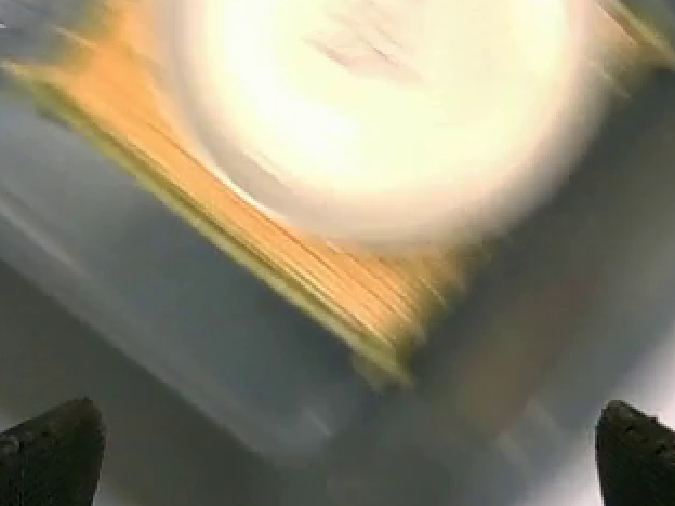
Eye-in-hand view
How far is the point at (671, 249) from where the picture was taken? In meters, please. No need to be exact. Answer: The camera is 0.30 meters from the point at (671, 249).
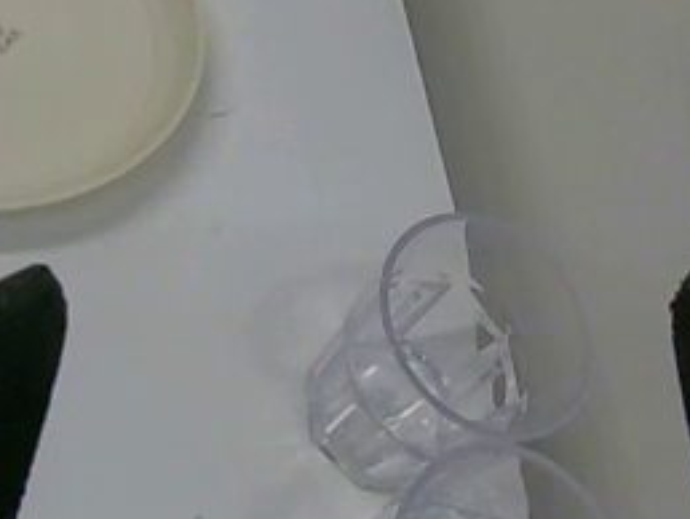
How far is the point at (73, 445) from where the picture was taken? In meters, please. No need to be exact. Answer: The camera is 0.37 meters from the point at (73, 445).
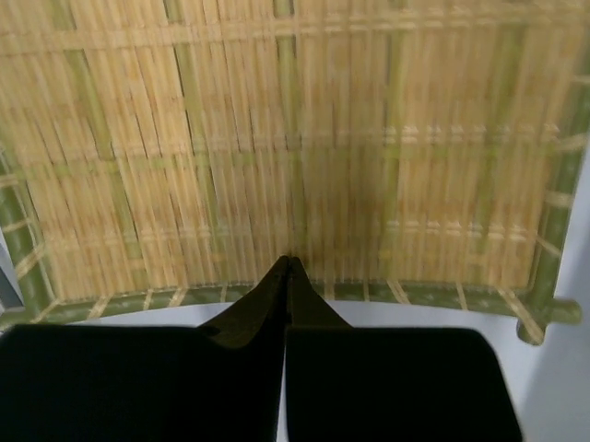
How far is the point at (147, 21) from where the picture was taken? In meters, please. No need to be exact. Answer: The camera is 0.11 meters from the point at (147, 21).
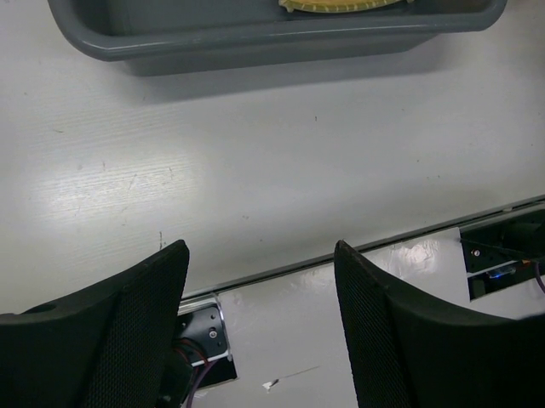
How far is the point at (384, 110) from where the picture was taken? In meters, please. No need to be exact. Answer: The camera is 0.53 meters from the point at (384, 110).
